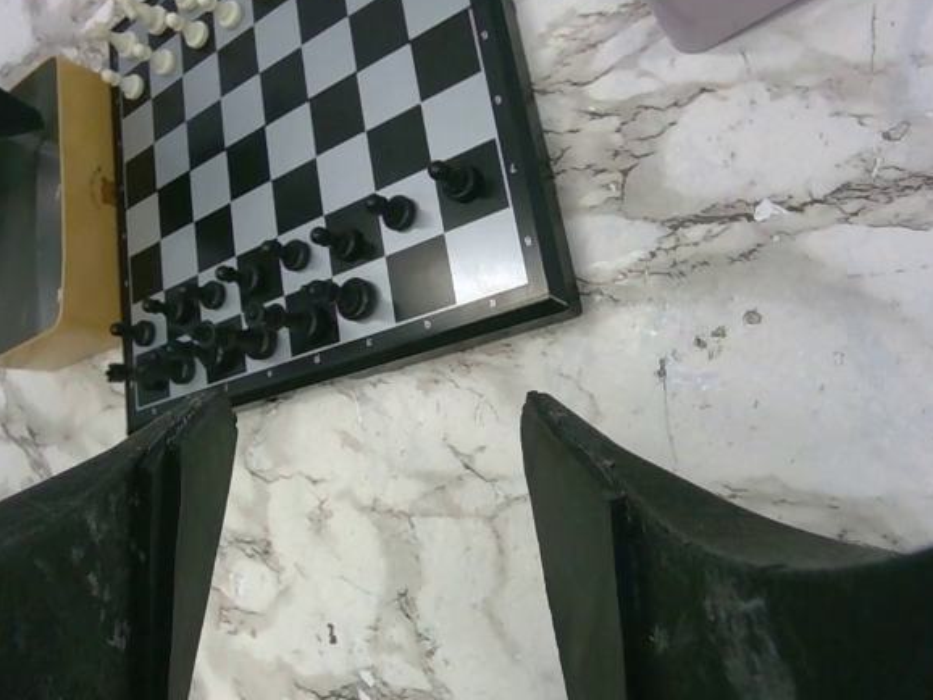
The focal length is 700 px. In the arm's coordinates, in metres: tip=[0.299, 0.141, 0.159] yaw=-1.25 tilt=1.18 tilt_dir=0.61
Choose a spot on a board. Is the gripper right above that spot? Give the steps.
Board: at (363, 78)
Going straight down, the gripper lands at: (609, 432)
Gap right in the picture ≈ -0.099 m
Gap up in the picture ≈ 0.171 m
Picture right, in the arm's axes = (cos(yaw), sin(yaw)) = (cos(-1.25), sin(-1.25)) = (0.315, -0.949)
Picture up, in the arm's axes = (-sin(yaw), cos(yaw)) = (0.949, 0.315)
Move = gap right · picture right + gap up · picture up = -0.099 · (0.315, -0.949) + 0.171 · (0.949, 0.315) = (0.131, 0.148) m
New position = tip + move = (0.299, 0.141) + (0.131, 0.148) = (0.430, 0.289) m
Distance to move = √(0.131² + 0.148²) = 0.198 m
Lined up (within 0.02 m)? 0.198 ≥ 0.02, so no
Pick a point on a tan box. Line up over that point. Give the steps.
Tan box: at (46, 255)
Going straight down, the gripper lands at: (609, 432)
Gap right in the picture ≈ -0.344 m
Gap up in the picture ≈ 0.124 m
Picture right, in the arm's axes = (cos(yaw), sin(yaw)) = (cos(-1.25), sin(-1.25)) = (0.315, -0.949)
Picture up, in the arm's axes = (-sin(yaw), cos(yaw)) = (0.949, 0.315)
Move = gap right · picture right + gap up · picture up = -0.344 · (0.315, -0.949) + 0.124 · (0.949, 0.315) = (0.009, 0.366) m
New position = tip + move = (0.299, 0.141) + (0.009, 0.366) = (0.308, 0.507) m
Distance to move = √(0.009² + 0.366²) = 0.366 m
Already lined up (within 0.02 m)? 0.366 ≥ 0.02, so no
